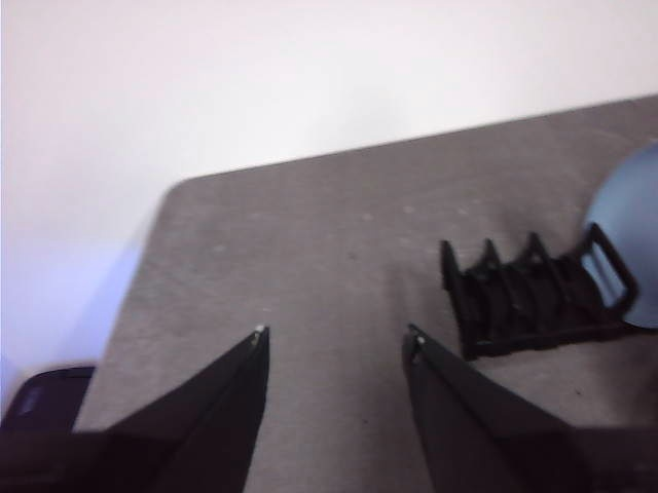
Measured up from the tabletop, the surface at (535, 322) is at 2.5 centimetres.
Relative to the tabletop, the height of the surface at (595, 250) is 4.1 centimetres.
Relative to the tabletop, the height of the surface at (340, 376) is 0.0 centimetres.
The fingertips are 37.1 centimetres off the tabletop.
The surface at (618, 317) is 3.0 centimetres above the tabletop.
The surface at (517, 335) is 2.0 centimetres above the tabletop.
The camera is 48.1 centimetres above the tabletop.
